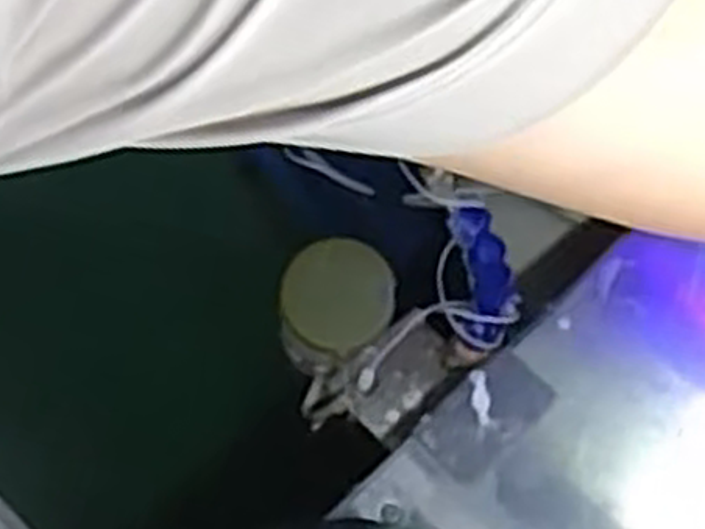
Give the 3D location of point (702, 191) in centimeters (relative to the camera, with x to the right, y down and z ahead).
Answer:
(7.3, -1.5, 26.5)

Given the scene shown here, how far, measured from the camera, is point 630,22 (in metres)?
0.23

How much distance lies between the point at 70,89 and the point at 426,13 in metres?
0.07

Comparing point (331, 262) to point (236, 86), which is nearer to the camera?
point (236, 86)

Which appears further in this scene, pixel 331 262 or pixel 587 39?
pixel 331 262

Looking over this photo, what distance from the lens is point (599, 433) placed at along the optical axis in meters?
0.78

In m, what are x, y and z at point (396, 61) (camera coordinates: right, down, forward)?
(0.008, -0.039, 0.234)

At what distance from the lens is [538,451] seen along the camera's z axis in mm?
763

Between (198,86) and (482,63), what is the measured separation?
0.06 m

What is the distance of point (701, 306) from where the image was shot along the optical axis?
82.9cm

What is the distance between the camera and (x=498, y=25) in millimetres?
230

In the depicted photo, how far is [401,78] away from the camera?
23.7cm

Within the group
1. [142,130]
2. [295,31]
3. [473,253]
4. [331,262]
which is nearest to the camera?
[295,31]

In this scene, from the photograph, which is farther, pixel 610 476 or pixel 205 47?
pixel 610 476

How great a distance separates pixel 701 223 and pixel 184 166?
1451mm

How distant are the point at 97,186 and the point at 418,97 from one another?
1542 mm

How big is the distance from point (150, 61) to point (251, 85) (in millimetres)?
21

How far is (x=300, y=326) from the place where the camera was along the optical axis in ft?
2.63

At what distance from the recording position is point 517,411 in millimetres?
771

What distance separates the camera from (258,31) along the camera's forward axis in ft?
0.77

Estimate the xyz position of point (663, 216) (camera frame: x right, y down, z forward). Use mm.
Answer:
(68, -10, 276)

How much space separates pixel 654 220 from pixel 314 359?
0.60 m

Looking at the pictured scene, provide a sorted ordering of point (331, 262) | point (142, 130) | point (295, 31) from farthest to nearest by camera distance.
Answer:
point (331, 262) > point (142, 130) > point (295, 31)
